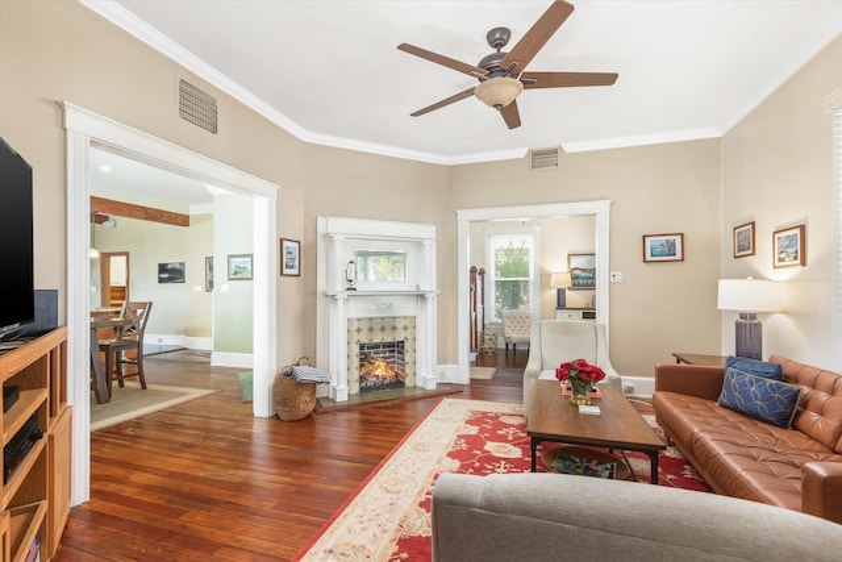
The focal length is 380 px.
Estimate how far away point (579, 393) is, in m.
2.48
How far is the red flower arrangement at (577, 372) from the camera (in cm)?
247.3
